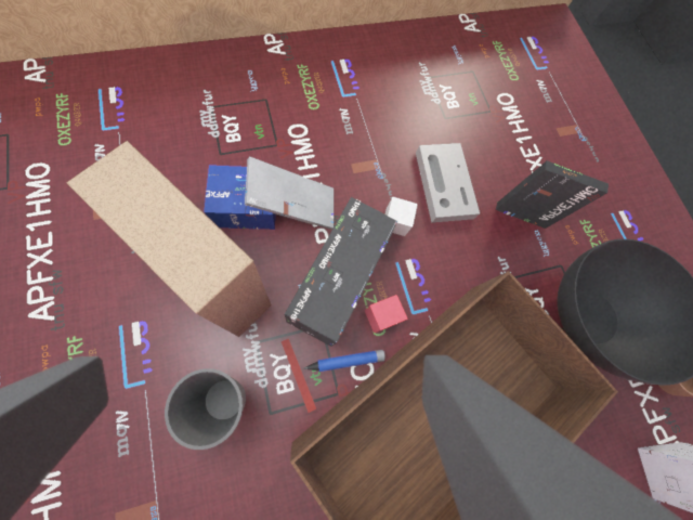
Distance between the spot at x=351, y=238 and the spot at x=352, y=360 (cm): 15.4 centimeters
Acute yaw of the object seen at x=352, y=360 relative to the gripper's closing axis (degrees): 9°
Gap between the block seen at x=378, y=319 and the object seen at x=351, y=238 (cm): 1.8 centimeters
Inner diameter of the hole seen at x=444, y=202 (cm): 1.6 centimeters
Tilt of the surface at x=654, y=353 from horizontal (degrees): 51°
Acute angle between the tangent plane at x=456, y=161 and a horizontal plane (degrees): 1°
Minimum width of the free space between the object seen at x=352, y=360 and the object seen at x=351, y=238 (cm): 1.4 centimeters
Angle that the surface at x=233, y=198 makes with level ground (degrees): 0°
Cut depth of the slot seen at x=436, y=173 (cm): 1.8 centimeters
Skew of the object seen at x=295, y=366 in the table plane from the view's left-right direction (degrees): 66°
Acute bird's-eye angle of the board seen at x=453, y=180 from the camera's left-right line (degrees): 82°
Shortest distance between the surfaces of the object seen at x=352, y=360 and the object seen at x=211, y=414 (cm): 7.5 centimeters
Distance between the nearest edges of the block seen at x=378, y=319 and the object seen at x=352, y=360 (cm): 2.3 centimeters
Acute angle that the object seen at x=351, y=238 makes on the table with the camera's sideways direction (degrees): 63°
